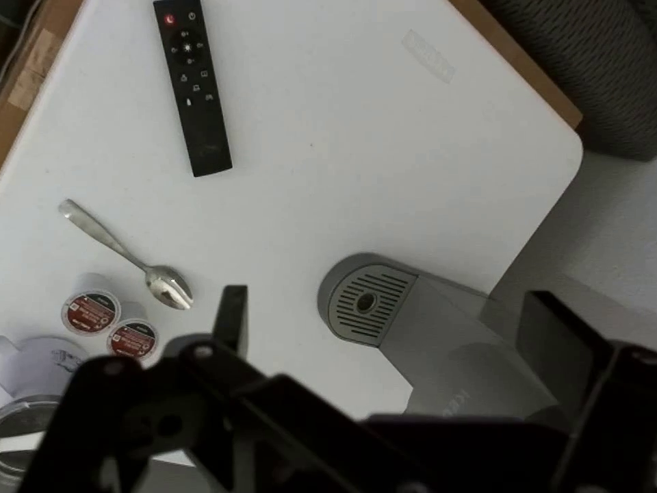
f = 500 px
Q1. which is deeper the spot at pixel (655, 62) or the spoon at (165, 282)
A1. The spot at pixel (655, 62).

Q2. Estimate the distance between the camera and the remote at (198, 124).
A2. ~17.3 inches.

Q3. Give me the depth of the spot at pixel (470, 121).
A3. ~23.2 inches.

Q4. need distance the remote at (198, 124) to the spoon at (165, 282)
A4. ~6.1 inches.

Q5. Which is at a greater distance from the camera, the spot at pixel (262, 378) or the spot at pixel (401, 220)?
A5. The spot at pixel (401, 220).

